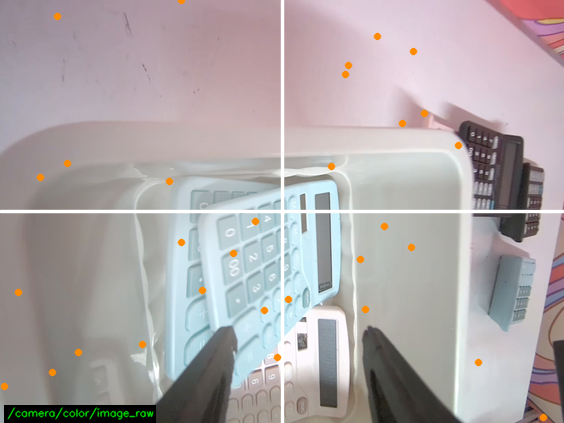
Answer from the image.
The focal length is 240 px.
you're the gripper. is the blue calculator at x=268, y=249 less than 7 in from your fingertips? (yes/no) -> Yes
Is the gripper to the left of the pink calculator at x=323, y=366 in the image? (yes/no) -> Yes
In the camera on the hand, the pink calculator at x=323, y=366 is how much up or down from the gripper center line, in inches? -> The TCP, moving up or down in the tool frame to center on the pink calculator at x=323, y=366, needs to go 7 in down.
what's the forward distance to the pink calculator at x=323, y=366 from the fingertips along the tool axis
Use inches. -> The fingertips would draw even with the pink calculator at x=323, y=366 after a forward move of 4 in.
